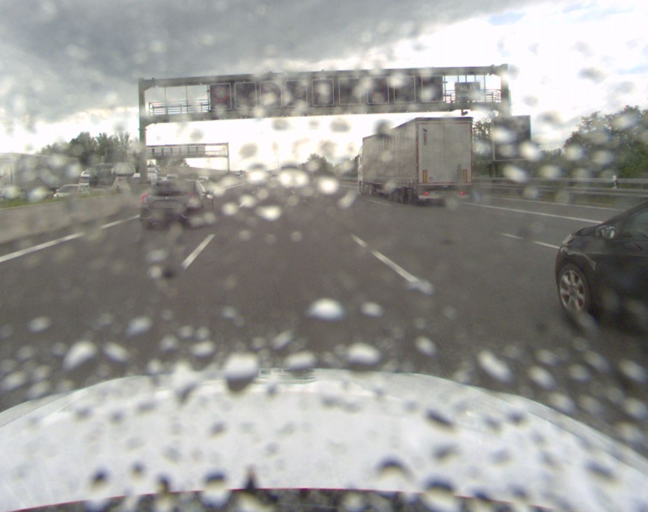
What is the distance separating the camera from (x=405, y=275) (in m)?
8.12

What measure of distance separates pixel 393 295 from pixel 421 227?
8.85 m

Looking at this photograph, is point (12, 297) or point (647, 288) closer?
point (647, 288)

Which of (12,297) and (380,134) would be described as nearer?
(12,297)

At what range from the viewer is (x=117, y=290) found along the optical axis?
23.0ft

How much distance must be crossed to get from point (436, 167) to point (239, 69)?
17.8 metres

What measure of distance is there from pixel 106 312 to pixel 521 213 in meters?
16.9

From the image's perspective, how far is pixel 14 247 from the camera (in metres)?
11.0

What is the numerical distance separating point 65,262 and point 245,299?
475 centimetres

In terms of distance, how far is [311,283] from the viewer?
24.8 feet

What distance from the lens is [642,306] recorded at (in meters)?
4.81

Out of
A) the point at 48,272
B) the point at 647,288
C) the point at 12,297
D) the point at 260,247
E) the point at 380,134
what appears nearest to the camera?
the point at 647,288

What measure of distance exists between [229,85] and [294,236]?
24642 mm

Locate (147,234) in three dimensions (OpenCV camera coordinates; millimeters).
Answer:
(-4829, -576, 13814)

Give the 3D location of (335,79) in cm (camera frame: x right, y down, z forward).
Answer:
(76, -1210, 3538)

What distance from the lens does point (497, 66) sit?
119 feet

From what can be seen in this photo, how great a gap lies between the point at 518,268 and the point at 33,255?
879 centimetres

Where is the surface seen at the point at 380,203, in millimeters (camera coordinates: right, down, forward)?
(2828, -2792, 27848)

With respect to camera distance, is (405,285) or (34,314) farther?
(405,285)

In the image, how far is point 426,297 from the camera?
6787 mm

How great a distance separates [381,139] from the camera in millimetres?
31461

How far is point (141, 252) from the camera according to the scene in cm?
1047

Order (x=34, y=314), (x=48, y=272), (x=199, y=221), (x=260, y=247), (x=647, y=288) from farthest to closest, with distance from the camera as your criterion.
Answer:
(x=199, y=221) > (x=260, y=247) > (x=48, y=272) > (x=34, y=314) > (x=647, y=288)
